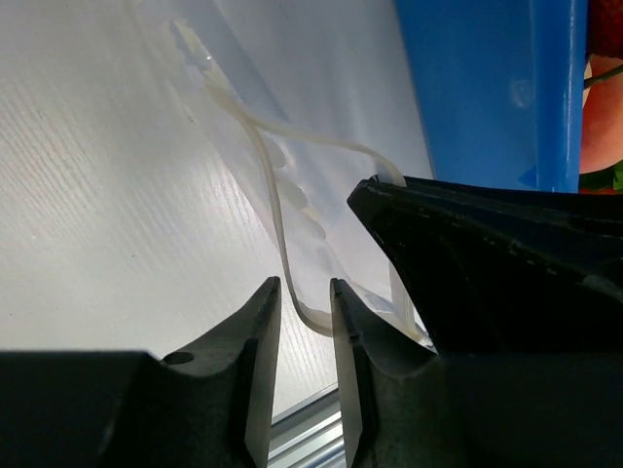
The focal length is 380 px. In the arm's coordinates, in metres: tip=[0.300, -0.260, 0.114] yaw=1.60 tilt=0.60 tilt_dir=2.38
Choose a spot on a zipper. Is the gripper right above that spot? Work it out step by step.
Zipper: pixel (279, 219)
Spot straight below the gripper: (235, 200)
Error right in the image ≈ 0.028 m
Error up in the image ≈ -0.018 m
Image right, in the arm's axes = (cos(yaw), sin(yaw)) = (cos(1.60), sin(1.60)) = (-0.029, 1.000)
Image up, in the arm's axes = (-sin(yaw), cos(yaw)) = (-1.000, -0.029)
Move = error right × image right + error up × image up = 0.028 × (-0.029, 1.000) + (-0.018) × (-1.000, -0.029) = (0.017, 0.029) m
New position = tip + move = (0.300, -0.260) + (0.017, 0.029) = (0.317, -0.231) m
Distance to move = √(0.017² + 0.029²) = 0.034 m
Lined up (within 0.02 m)? 0.034 ≥ 0.02, so no
